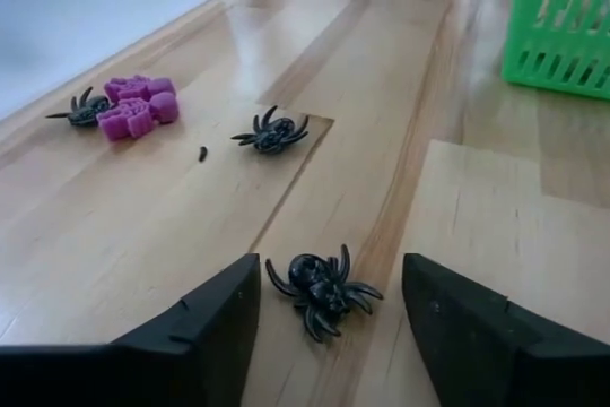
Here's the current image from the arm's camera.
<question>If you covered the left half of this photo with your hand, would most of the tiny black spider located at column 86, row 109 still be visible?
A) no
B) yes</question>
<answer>A)</answer>
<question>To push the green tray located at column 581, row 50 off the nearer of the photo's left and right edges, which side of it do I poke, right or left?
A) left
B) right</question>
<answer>A)</answer>
